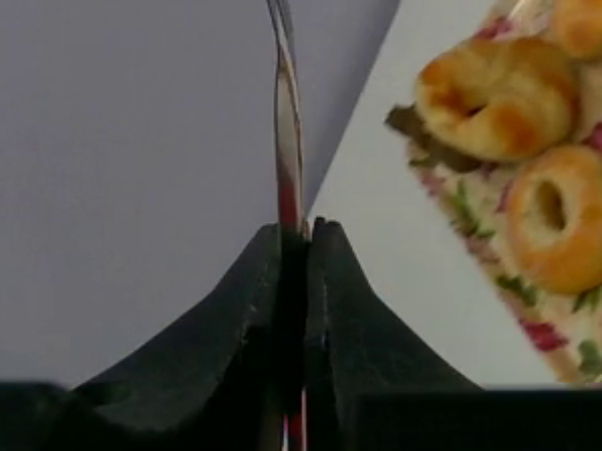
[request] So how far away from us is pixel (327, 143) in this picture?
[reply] 84.9 cm
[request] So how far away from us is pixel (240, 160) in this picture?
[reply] 82.1 cm
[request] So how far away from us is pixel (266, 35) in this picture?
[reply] 78.1 cm
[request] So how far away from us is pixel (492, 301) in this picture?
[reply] 57.7 cm
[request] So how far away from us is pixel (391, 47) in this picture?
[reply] 78.3 cm
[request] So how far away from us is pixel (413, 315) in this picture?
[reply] 65.2 cm
